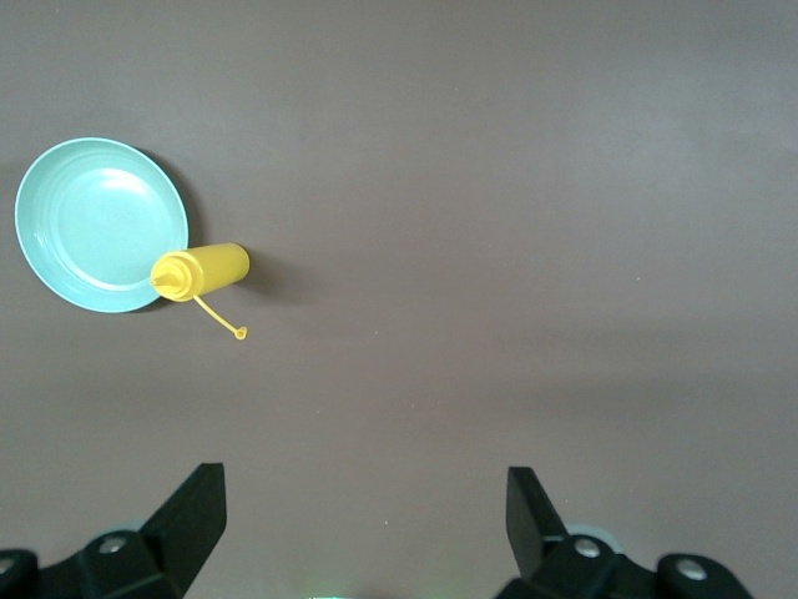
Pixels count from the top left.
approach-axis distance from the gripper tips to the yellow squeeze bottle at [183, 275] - 10.9 inches
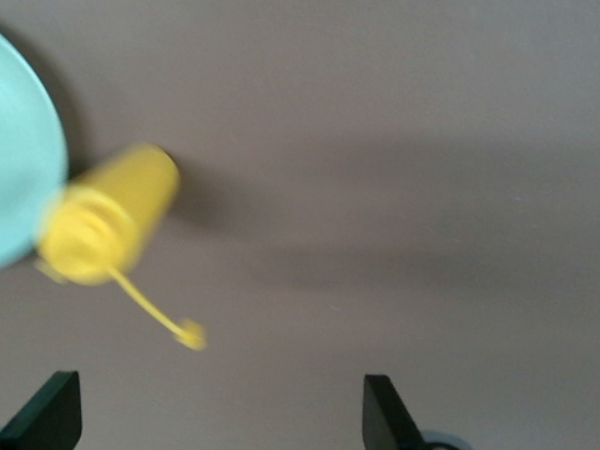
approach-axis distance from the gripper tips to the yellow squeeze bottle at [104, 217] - 3.1 inches
